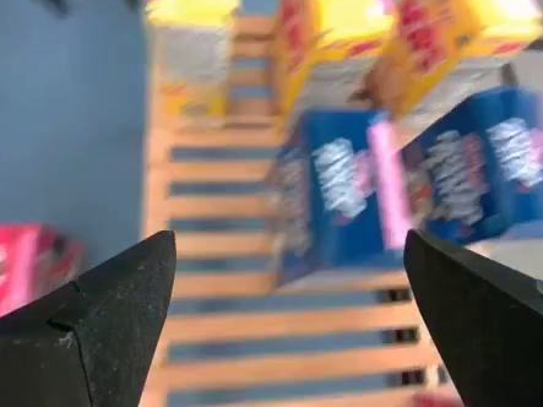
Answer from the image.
How far away from the fingertips is the blue cereal box @ (489, 182)? -> About 12.8 cm from the blue cereal box @ (489, 182).
How far does the hand have to reach forward to get level with the yellow box @ (334, 19)? -> Roughly 12.2 cm.
How big is the gap between the gripper tips and the red box @ (26, 264)? -> roughly 26.4 cm
Is the gripper currently to the right of the yellow box @ (334, 19), so that it must move left? -> no
